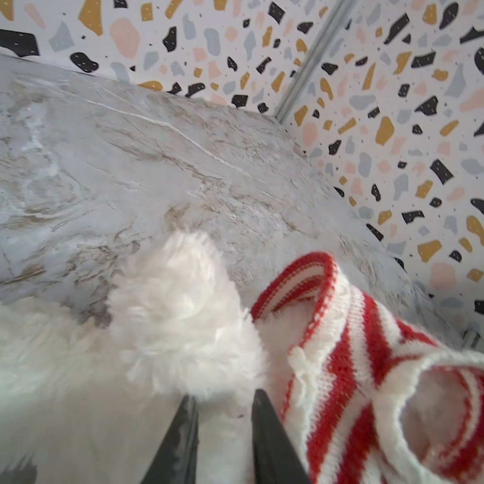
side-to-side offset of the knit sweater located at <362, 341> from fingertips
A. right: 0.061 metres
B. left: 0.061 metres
A
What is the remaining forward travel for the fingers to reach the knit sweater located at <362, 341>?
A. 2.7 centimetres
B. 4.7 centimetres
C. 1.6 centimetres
A
